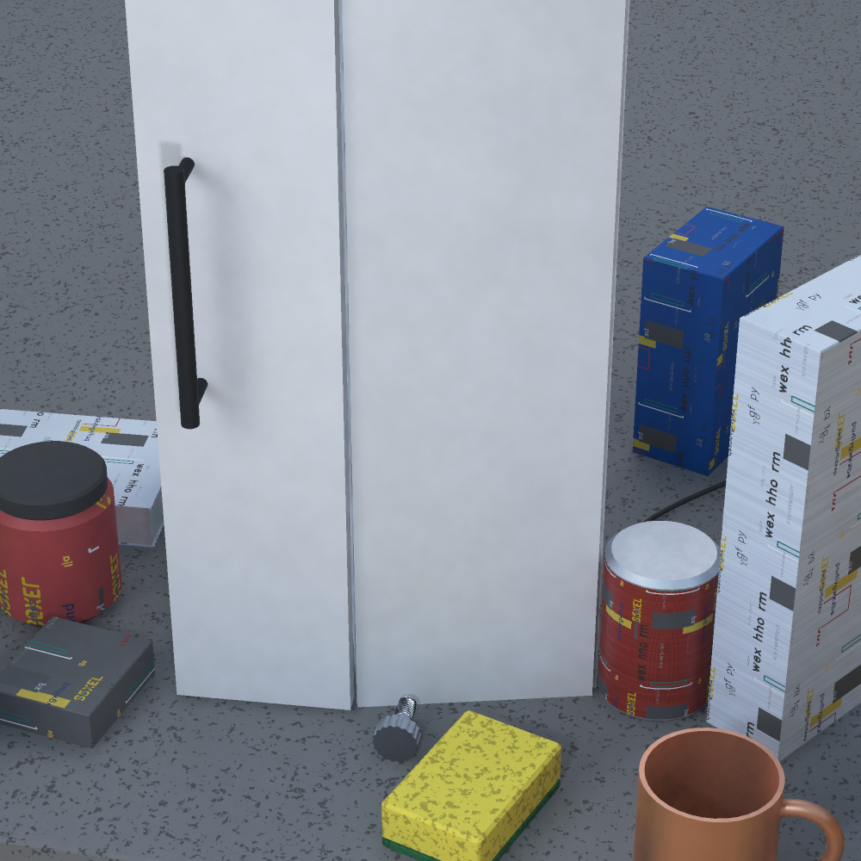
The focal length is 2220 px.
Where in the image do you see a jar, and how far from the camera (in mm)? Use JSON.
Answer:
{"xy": [57, 534], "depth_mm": 1458}

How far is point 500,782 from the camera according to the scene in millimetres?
1316

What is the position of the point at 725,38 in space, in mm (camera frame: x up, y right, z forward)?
(427, 321, 2422)

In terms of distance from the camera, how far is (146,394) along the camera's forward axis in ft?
5.80

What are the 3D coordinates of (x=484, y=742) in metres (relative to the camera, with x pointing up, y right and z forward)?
(-0.189, 0.033, 1.347)

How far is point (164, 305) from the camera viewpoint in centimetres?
128.6

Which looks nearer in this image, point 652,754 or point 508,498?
point 652,754

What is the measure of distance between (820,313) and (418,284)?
0.23 m

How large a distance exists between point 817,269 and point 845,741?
65.4 cm

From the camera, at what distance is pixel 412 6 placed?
1.19 m

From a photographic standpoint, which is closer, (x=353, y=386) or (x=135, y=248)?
(x=353, y=386)

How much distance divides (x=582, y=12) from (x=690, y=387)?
493mm

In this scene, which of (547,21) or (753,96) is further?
(753,96)

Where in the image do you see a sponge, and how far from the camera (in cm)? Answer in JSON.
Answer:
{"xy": [472, 792], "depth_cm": 130.8}

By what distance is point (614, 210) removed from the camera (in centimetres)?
125.9

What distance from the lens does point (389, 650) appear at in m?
1.41

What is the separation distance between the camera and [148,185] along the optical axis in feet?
4.09

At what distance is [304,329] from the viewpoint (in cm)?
128.1

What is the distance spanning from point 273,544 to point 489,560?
5.28 inches
